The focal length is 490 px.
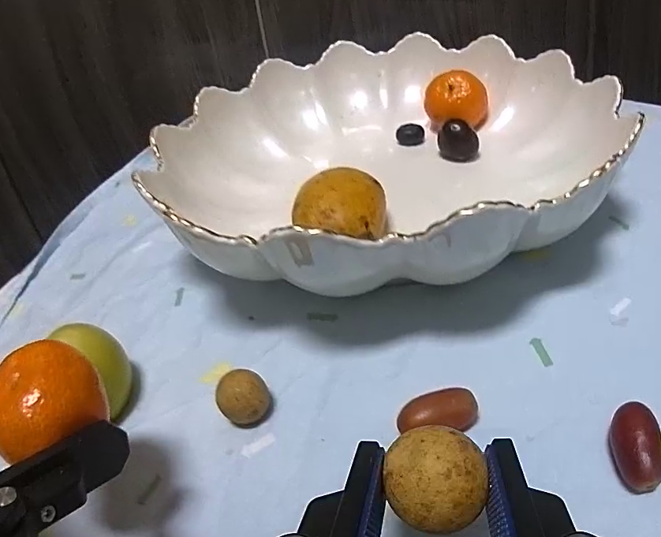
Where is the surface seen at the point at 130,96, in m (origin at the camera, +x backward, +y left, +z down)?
(-0.556, 0.261, -0.219)

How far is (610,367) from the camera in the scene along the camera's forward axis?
170 mm

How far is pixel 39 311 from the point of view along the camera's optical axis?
0.290m

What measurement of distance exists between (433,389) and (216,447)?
0.300 ft

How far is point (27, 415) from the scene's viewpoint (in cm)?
11.7

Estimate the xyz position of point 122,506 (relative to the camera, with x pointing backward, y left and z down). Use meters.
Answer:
(-0.169, 0.090, 0.092)

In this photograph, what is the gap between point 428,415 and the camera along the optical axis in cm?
16.3

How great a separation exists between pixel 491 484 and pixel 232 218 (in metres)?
0.230

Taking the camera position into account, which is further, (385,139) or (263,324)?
(385,139)

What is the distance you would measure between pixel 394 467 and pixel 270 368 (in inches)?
4.57

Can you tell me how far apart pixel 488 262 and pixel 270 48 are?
473 millimetres

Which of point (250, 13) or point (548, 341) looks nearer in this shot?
point (548, 341)

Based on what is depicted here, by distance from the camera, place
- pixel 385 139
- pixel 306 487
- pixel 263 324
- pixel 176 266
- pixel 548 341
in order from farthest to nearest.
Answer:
pixel 385 139
pixel 176 266
pixel 263 324
pixel 548 341
pixel 306 487

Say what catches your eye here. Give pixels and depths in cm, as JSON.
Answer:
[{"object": "yellow fruit", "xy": [340, 203], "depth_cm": 23.2}, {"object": "small mandarin", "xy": [456, 98], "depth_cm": 32.2}, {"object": "round tan fruit", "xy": [436, 479], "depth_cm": 9.7}]

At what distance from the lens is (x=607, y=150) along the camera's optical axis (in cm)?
21.8

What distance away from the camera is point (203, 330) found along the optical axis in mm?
242

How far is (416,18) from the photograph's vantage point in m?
0.543

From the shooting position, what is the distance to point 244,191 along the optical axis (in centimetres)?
32.0
